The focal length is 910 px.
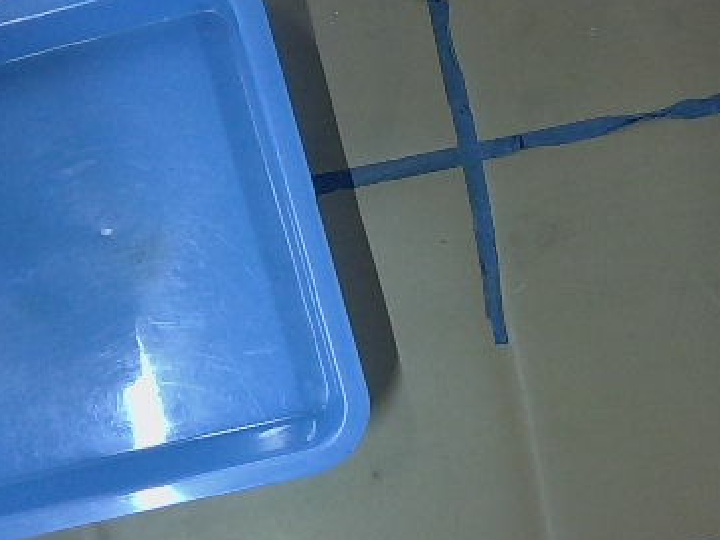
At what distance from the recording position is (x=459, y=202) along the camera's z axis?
18.35 inches

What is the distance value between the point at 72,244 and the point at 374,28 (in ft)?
0.640

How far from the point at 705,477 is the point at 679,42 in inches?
9.05

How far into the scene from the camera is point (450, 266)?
0.473m

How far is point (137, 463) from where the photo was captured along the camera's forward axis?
51.2 cm

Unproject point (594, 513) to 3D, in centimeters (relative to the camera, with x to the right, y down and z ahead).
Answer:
(12.7, 13.3, 49.0)

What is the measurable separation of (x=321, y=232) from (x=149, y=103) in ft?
0.373

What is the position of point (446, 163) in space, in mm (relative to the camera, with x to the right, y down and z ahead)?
(44, -54, 463)

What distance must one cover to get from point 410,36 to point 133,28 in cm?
13.9

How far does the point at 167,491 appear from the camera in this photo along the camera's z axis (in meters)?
0.488

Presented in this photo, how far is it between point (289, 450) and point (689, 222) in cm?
23.6

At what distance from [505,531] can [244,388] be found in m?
0.162

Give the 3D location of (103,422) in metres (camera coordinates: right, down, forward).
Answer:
(-0.139, 0.083, 0.515)

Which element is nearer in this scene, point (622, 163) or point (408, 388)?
point (622, 163)

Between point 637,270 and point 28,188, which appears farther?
point 28,188

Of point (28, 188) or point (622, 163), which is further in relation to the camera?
point (28, 188)

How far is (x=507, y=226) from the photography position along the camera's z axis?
1.527 feet

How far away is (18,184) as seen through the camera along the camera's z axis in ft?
1.621

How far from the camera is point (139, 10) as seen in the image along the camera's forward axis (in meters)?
0.454

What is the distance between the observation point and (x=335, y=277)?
453 mm

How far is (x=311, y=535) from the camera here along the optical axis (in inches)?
20.20
